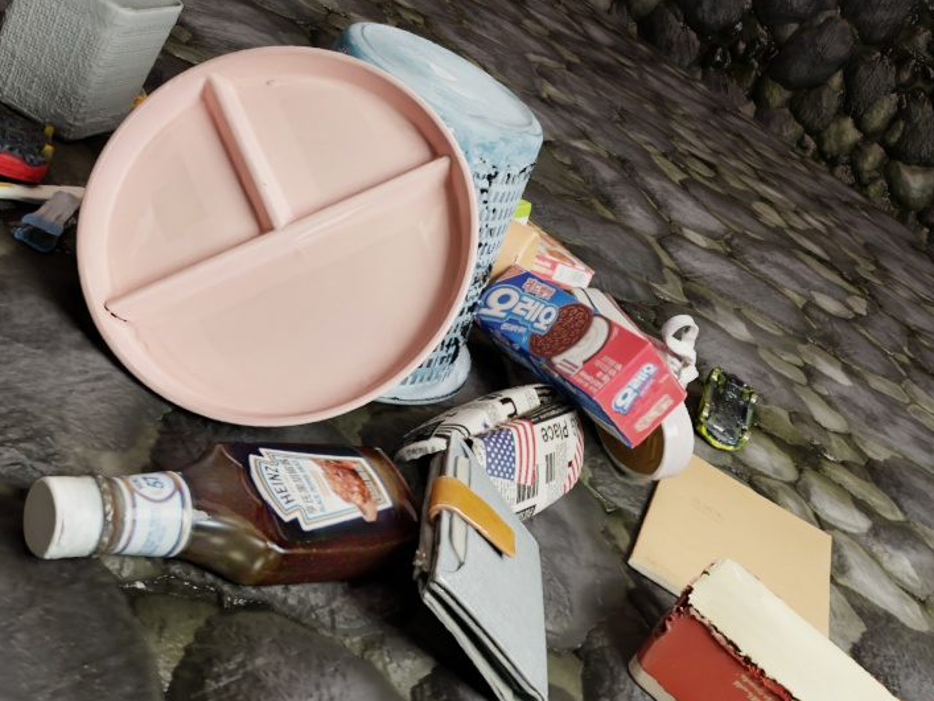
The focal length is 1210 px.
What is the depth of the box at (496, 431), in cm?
78.5
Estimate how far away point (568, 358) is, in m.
0.85
